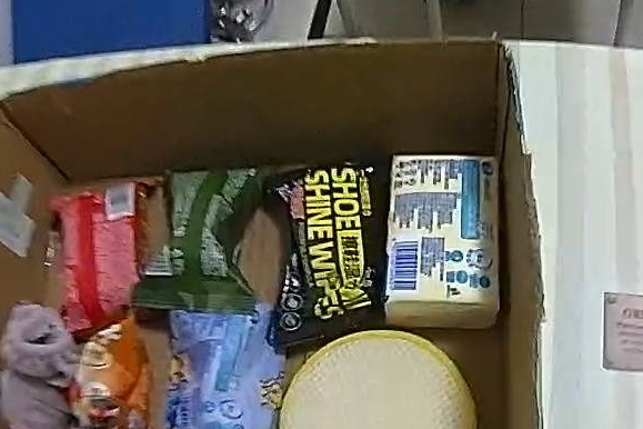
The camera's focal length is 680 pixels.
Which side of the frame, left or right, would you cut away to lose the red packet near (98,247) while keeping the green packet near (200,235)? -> left
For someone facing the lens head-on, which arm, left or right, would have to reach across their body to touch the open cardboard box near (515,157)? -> right
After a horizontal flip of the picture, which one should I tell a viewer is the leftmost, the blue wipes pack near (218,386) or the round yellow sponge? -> the round yellow sponge
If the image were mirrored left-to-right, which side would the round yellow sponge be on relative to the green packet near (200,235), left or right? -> left
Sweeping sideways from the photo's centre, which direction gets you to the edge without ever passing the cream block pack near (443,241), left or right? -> left
